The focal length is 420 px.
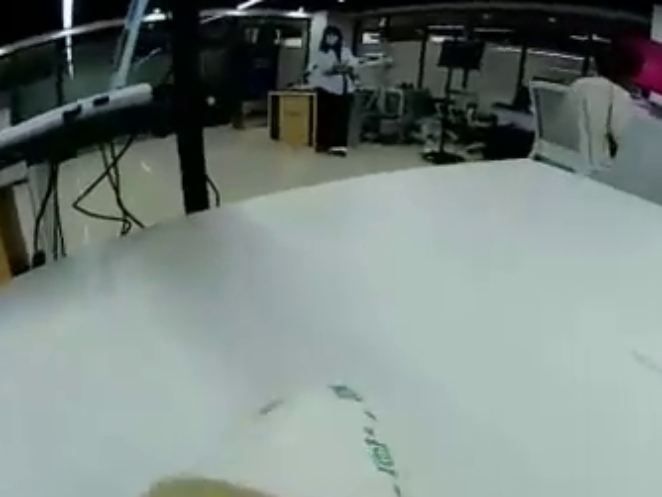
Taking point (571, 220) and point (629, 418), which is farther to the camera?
point (571, 220)

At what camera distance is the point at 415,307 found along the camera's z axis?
11.30 inches

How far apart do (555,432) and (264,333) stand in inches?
7.18

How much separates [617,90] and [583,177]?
1026mm

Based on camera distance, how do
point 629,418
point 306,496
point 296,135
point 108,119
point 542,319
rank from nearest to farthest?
point 306,496 < point 629,418 < point 542,319 < point 108,119 < point 296,135

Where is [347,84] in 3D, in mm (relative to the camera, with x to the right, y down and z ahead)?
(129, -1785, 4263)

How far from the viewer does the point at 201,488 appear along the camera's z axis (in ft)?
0.264

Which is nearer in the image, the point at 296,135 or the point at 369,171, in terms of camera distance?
the point at 369,171

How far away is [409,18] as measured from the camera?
201.47 inches

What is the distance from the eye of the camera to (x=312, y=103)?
434.2 cm

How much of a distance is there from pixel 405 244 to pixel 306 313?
149mm

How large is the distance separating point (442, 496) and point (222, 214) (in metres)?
0.404

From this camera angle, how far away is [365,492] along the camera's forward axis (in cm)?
8.6

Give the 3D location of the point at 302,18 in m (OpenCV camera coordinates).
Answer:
(-0.536, -3.406, 5.481)

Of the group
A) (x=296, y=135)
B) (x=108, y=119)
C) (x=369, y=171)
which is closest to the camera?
(x=108, y=119)

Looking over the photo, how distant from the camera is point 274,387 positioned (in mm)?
214

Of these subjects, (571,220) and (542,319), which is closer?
(542,319)

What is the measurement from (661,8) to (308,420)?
4.917m

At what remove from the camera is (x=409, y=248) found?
0.385m

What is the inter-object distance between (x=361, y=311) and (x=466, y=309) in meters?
0.076

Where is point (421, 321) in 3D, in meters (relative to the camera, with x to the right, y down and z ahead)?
(0.060, 0.049, 0.270)

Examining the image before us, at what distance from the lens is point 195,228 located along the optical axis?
446mm

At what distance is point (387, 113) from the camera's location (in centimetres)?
505.9
